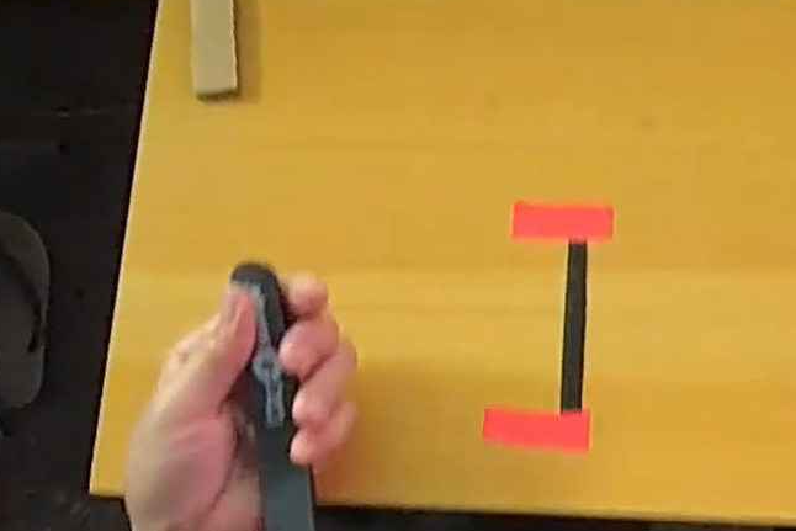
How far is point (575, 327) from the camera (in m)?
0.415
